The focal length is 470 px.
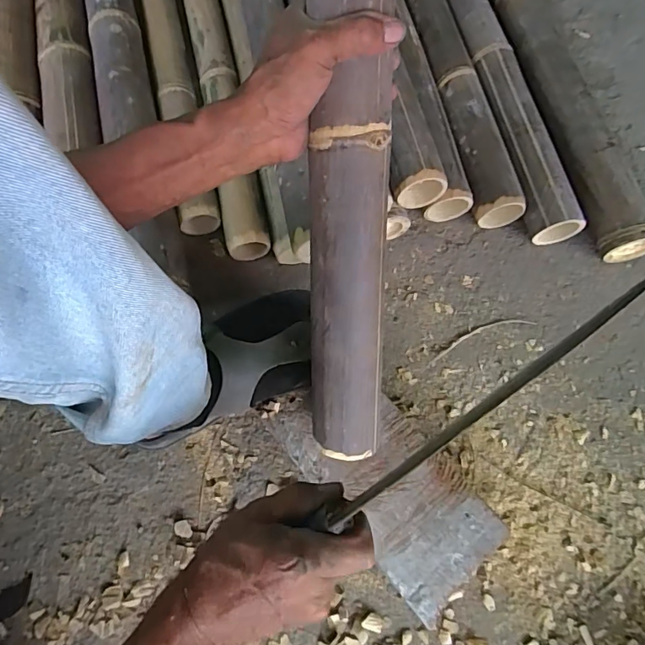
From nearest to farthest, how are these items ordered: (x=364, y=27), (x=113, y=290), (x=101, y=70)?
(x=113, y=290)
(x=364, y=27)
(x=101, y=70)

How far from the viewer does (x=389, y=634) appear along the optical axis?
50.2 cm

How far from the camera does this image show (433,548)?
474 mm

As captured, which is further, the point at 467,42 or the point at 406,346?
the point at 467,42

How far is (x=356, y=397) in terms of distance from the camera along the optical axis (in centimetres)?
42.0

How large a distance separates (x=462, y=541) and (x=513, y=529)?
0.099 meters

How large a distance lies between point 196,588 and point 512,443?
0.394 meters

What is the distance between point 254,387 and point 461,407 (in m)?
0.259

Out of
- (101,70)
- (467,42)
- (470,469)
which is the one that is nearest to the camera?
(470,469)

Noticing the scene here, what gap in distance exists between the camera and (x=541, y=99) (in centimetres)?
68.0

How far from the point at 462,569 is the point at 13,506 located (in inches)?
19.16

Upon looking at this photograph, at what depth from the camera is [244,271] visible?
25.15 inches

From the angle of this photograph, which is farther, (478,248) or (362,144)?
(478,248)

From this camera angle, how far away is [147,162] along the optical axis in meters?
0.330

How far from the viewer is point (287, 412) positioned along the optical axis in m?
0.511

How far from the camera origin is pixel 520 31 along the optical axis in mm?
714

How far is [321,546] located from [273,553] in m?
0.030

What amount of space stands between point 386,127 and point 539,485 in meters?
0.431

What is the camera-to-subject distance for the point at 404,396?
57.7 centimetres

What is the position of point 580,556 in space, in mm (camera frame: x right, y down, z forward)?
(271, 245, 533)

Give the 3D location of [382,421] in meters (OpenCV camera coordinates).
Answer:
(0.062, 0.104, 0.511)

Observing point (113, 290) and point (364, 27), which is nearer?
point (113, 290)

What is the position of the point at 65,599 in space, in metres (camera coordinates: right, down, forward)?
(-0.272, 0.292, 0.503)
